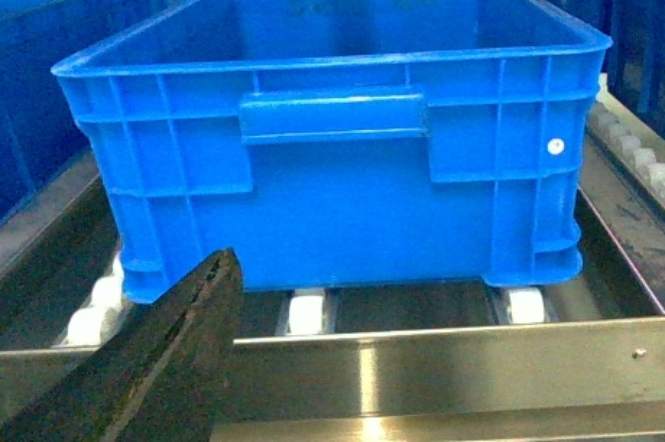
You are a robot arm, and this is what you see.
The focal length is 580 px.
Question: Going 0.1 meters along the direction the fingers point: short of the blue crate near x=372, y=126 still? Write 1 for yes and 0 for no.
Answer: 1

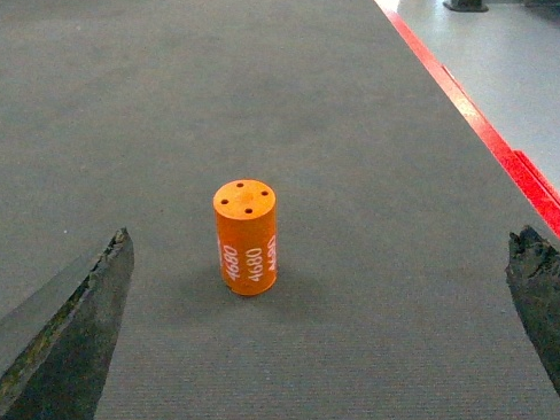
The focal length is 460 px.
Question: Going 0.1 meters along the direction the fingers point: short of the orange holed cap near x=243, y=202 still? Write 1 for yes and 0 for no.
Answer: 1

